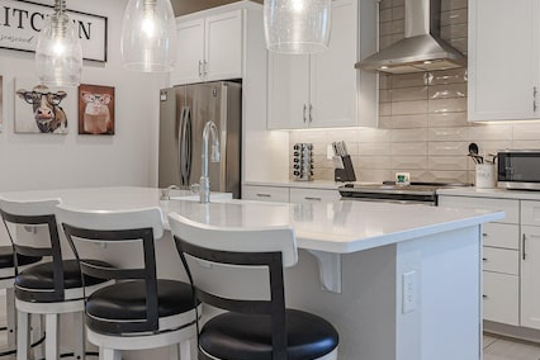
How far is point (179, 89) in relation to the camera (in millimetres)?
5072

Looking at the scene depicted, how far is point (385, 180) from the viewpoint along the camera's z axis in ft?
15.4

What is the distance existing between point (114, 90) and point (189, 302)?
148 inches

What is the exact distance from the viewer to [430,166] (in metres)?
4.44

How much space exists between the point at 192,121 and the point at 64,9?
6.54 ft

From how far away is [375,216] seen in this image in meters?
2.08

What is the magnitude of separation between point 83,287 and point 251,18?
320 cm

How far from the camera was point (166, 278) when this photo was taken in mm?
2536

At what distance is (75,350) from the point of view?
2.65m

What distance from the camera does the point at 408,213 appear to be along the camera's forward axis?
2151 mm

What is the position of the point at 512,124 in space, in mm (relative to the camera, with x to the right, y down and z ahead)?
(1731, -393, 3949)

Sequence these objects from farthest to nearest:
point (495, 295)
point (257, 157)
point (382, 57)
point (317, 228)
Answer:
point (257, 157)
point (382, 57)
point (495, 295)
point (317, 228)

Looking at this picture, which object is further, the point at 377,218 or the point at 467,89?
the point at 467,89

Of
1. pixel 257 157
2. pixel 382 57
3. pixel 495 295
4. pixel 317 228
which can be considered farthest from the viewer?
pixel 257 157

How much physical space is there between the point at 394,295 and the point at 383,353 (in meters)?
0.19

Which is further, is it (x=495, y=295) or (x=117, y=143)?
(x=117, y=143)

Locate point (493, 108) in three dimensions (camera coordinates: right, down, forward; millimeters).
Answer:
(1515, -485, 3745)

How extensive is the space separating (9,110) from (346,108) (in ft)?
9.09

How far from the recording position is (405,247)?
5.75ft

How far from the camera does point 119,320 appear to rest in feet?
6.16

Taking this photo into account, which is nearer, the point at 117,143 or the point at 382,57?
the point at 382,57

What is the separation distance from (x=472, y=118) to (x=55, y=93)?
3.45 metres

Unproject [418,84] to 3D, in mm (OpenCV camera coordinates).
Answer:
(1209, -776, 4489)
